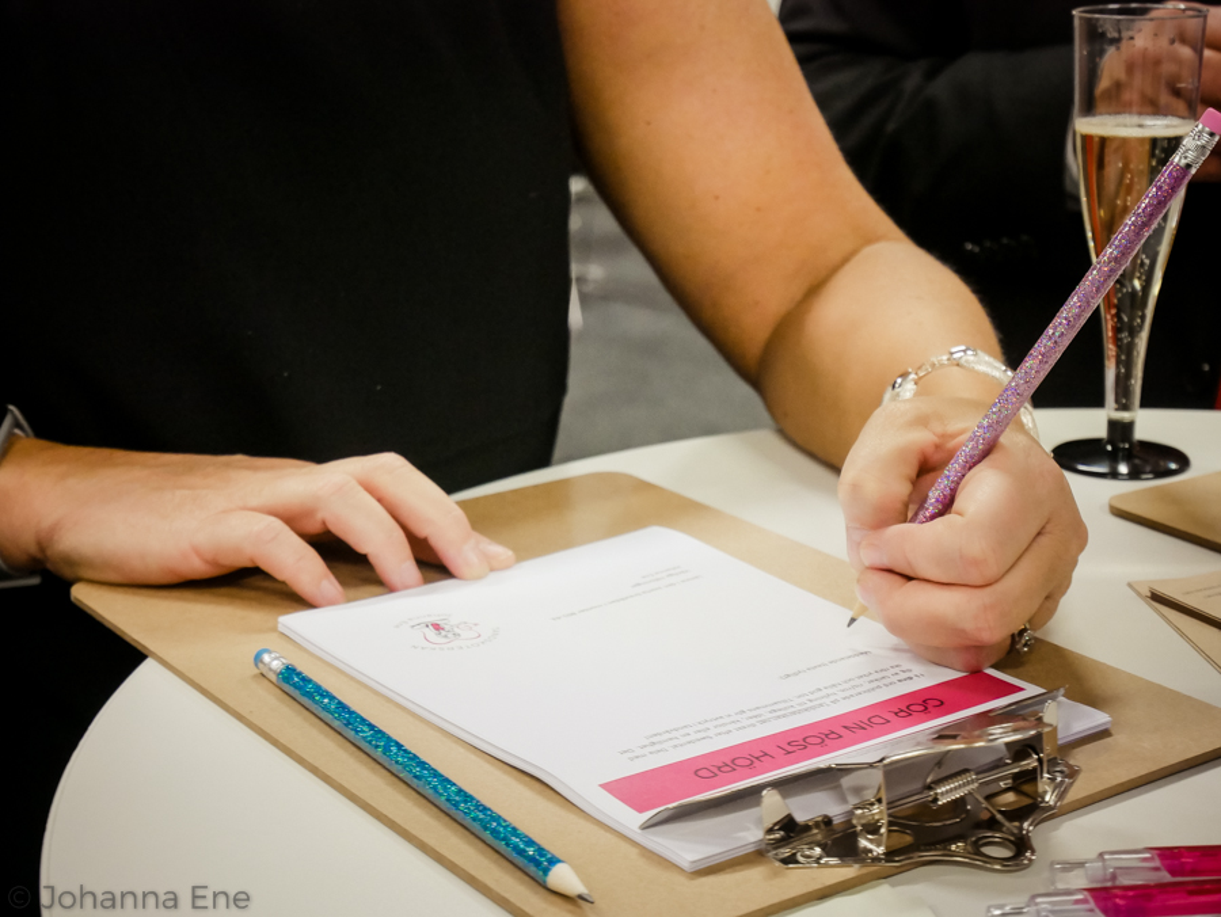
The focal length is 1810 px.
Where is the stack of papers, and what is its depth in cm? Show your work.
Position in the image: (653, 677)
Opposite edges: (280, 623), (1100, 725)
Apparent size = √((1100 - 280)² + (725 - 623)²) = 826 px
Real size ≈ 25.7 cm
Distance = focal length · real size / apparent size = 1810 · 25.7 / 826 = 56.3 cm
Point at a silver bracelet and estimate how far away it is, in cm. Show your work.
Position in the image: (966, 362)
Opposite edges: (898, 376), (1029, 403)
Apparent size = √((1029 - 898)² + (403 - 376)²) = 134 px
Real size ≈ 5.3 cm
Distance = focal length · real size / apparent size = 1810 · 5.3 / 134 = 71.6 cm
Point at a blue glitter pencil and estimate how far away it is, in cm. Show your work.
Position in the image: (426, 780)
Opposite edges: (255, 655), (592, 902)
Apparent size = √((592 - 255)² + (902 - 655)²) = 418 px
Real size ≈ 11.5 cm
Distance = focal length · real size / apparent size = 1810 · 11.5 / 418 = 49.8 cm
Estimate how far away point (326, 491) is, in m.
0.661
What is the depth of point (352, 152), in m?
0.857
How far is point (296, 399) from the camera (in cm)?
86.3
